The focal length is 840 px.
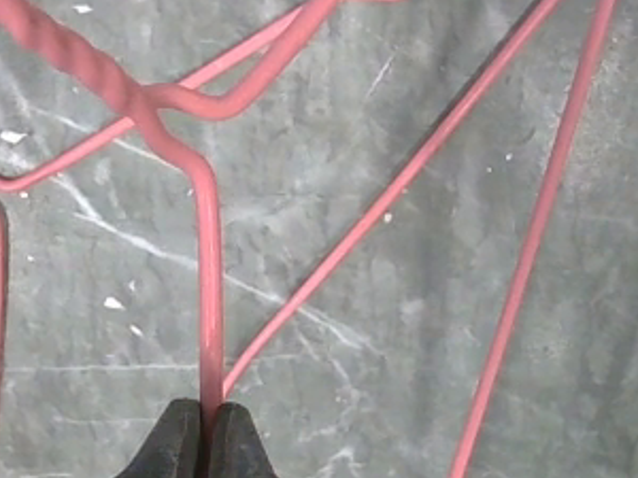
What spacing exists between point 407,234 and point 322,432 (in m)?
0.083

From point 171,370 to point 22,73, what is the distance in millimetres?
116

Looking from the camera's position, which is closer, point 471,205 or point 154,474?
point 154,474

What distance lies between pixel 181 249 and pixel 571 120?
0.137m

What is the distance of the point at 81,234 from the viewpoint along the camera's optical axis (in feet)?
0.946

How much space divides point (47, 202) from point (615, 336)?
8.20 inches

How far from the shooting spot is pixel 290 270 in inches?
11.65

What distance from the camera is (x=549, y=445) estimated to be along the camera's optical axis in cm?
32.1

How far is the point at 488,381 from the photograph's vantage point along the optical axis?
12.12 inches

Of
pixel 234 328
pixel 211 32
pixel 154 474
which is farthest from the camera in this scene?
pixel 234 328

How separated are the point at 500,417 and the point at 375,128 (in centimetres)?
12.0

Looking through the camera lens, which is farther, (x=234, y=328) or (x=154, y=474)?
(x=234, y=328)

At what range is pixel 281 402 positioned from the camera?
1.017 feet

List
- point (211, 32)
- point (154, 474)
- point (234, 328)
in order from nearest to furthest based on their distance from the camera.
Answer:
point (154, 474) < point (211, 32) < point (234, 328)

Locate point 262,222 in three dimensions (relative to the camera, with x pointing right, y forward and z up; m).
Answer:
(-0.020, 0.290, 0.005)

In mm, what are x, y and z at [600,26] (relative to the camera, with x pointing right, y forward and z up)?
(88, 278, 66)

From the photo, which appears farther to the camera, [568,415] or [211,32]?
[568,415]

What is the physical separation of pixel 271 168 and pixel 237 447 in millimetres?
170

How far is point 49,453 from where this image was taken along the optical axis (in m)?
0.312

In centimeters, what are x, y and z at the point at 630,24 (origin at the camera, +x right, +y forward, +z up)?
(9.7, 27.8, 6.7)

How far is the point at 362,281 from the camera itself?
0.978 ft

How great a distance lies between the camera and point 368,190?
11.38 inches

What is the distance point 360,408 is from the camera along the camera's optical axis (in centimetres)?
31.3
